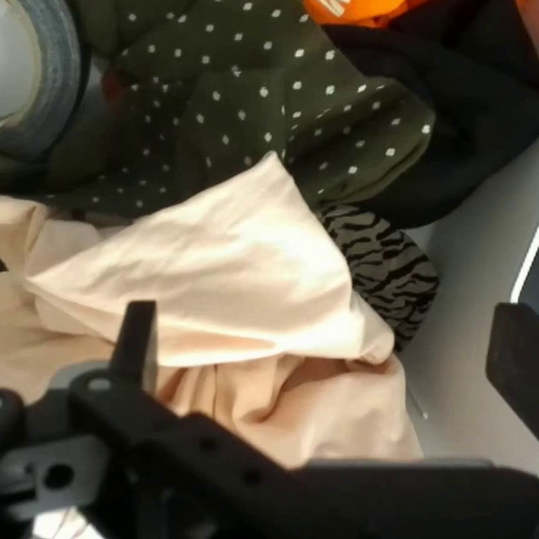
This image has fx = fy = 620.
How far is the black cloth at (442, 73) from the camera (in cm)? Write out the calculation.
Physical size ≈ 9.7 cm
Edges: (421, 4), (477, 188)
Size in pixels = sqrt((477 - 421)^2 + (188 - 4)^2) = 192 px
Depth = focal length * physical size / size in pixels = 620 * 9.7 / 192 = 31.3 cm
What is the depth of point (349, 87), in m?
0.28
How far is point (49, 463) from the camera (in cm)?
11.1
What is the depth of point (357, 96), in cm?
29.2
